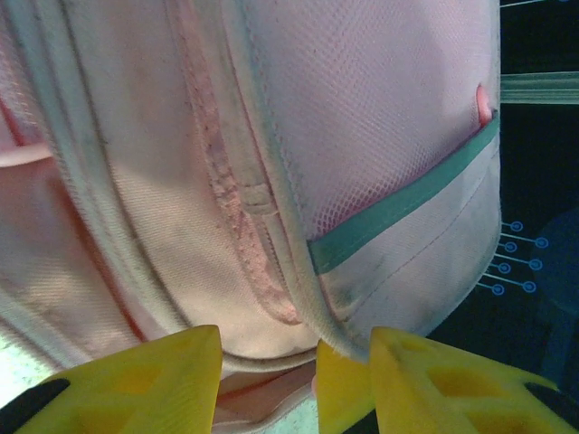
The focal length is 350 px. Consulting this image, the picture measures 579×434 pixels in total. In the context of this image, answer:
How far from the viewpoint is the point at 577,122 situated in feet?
1.911

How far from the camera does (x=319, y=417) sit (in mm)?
119

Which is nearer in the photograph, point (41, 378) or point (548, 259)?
point (41, 378)

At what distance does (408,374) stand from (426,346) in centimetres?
1.3

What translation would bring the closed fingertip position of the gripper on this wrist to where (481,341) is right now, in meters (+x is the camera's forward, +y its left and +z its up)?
(0.460, -0.304, -0.164)

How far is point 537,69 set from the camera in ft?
1.976

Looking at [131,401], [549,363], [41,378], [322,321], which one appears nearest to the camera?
[131,401]

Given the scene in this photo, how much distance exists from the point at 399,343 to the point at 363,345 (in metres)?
0.033

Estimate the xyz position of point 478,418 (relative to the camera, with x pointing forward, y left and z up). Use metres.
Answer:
(0.057, -0.031, -0.033)

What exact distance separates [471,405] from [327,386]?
0.239 feet

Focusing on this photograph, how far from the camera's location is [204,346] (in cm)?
7.8

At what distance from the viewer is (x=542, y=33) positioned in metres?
0.537

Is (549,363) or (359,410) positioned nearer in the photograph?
(359,410)

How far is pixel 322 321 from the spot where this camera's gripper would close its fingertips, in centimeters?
1.1

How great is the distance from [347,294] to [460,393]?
1.49 inches

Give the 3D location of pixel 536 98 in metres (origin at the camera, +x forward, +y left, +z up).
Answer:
(0.610, -0.433, 0.208)

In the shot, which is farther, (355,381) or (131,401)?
(355,381)

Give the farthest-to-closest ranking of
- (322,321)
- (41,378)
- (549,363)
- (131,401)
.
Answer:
1. (549,363)
2. (41,378)
3. (322,321)
4. (131,401)

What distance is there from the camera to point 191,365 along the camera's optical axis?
0.230ft

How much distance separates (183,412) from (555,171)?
27.44 inches

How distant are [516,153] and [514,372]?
67.4cm

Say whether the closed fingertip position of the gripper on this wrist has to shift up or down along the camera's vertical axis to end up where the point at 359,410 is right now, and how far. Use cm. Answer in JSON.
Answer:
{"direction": "down", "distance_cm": 2.7}

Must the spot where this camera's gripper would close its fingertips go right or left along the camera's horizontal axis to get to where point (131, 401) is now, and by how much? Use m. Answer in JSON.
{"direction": "left", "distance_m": 0.028}

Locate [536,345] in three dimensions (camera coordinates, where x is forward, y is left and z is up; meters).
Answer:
(0.515, -0.366, -0.191)

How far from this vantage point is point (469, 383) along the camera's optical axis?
6.9 cm

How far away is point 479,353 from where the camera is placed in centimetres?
54.9

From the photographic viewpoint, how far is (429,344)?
7.8 centimetres
